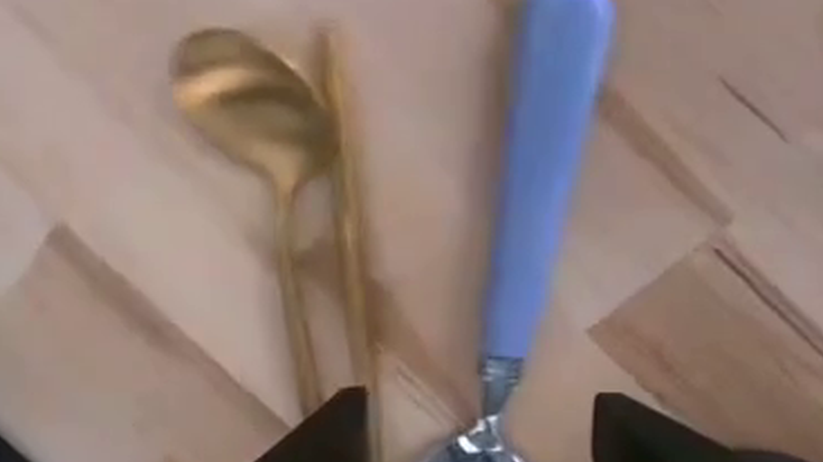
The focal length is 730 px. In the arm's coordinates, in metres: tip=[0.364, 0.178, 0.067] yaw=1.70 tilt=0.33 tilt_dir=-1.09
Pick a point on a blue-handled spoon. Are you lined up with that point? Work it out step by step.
Blue-handled spoon: pixel (537, 160)
Where the gripper would land: (575, 237)
Offset right in the picture ≈ -0.010 m
Offset up in the picture ≈ 0.019 m
Picture right, in the arm's axes = (cos(yaw), sin(yaw)) = (cos(1.70), sin(1.70)) = (-0.129, 0.992)
Picture up, in the arm's axes = (-sin(yaw), cos(yaw)) = (-0.992, -0.129)
Move = offset right · picture right + offset up · picture up = -0.010 · (-0.129, 0.992) + 0.019 · (-0.992, -0.129) = (-0.018, -0.012) m
Goal = tip + move = (0.364, 0.178) + (-0.018, -0.012) = (0.346, 0.166) m
Distance to move = √((-0.018)² + (-0.012)²) = 0.022 m
Lined up (within 0.02 m)? 0.022 ≥ 0.02, so no
